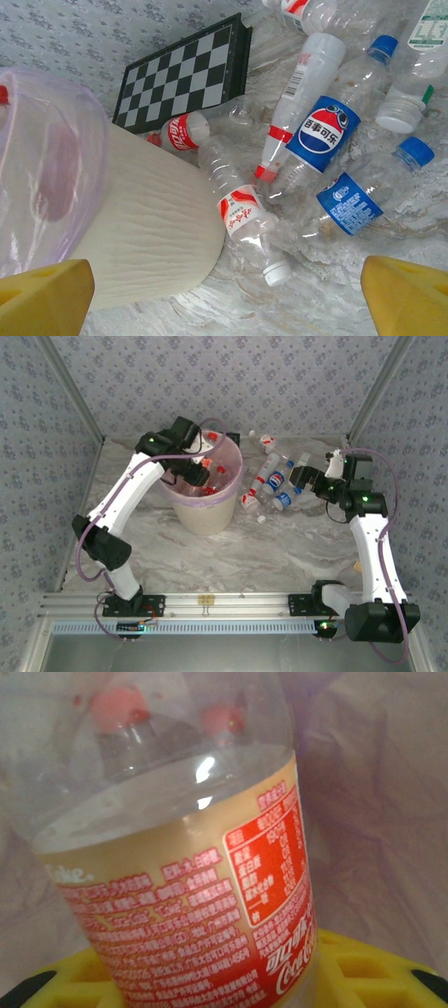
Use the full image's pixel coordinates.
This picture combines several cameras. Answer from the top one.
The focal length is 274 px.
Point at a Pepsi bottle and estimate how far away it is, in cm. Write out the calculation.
Pixel: (322, 128)
Endpoints: (314, 107), (351, 135)
Size in the image = √((351 − 314)² + (135 − 107)²) = 46 px
Physical size ≈ 5.5 cm
Depth = focal length × physical size / size in the image = 274 × 5.5 / 46 = 32.8 cm
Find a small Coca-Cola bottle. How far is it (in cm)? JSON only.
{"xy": [183, 132], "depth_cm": 46.4}
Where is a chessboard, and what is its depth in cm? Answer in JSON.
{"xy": [185, 70], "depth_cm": 53.9}
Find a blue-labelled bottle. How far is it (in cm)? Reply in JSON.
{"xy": [349, 203], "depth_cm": 27.2}
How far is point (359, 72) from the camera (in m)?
0.309
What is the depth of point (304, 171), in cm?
34.8
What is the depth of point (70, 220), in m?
0.229
